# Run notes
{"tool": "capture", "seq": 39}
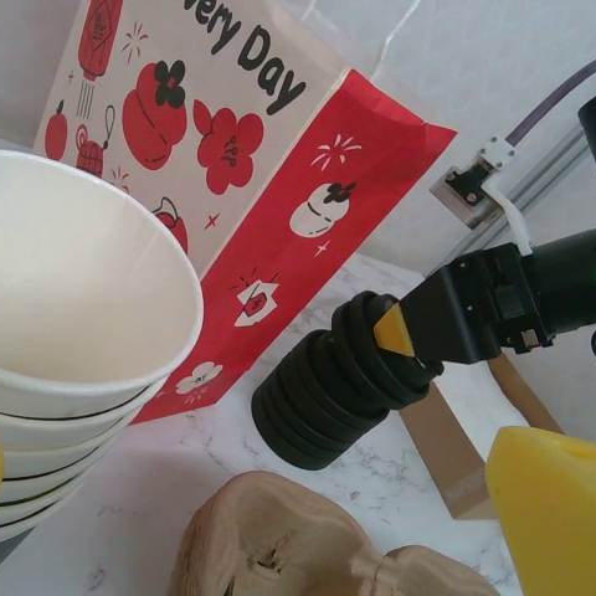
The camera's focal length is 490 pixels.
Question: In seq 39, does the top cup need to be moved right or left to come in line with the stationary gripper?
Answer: right

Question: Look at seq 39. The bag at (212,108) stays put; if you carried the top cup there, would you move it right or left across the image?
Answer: right

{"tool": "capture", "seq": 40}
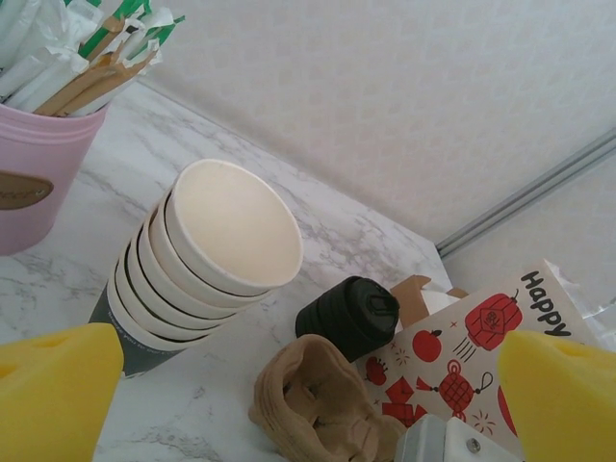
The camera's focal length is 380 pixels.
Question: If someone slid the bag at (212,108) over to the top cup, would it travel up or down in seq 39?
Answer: down

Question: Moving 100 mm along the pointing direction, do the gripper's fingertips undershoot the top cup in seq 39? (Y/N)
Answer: N

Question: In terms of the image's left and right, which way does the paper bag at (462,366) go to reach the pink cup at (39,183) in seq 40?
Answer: left

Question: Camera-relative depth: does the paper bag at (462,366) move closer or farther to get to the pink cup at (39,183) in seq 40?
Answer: closer

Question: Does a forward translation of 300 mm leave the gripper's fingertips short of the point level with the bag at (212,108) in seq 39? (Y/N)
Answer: N

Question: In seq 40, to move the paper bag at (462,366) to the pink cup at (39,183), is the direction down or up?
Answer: up

